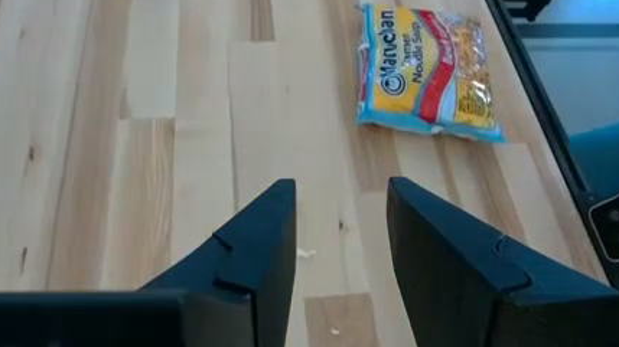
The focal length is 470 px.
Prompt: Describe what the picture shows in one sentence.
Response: A dark two-fingered gripper points over a pale wooden tabletop with a yellow-and-blue Maruchan noodle packet lying near the far right edge.

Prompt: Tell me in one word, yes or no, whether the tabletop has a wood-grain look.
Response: Yes

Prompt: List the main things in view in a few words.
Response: Noodle packet, wooden table, dark gripper fingers

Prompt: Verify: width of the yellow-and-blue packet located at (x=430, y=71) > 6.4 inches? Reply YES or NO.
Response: NO

